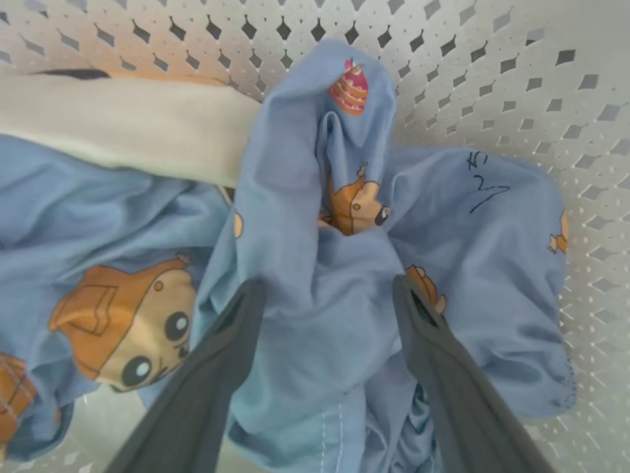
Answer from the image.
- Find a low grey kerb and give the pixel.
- I can't find the low grey kerb in this picture.
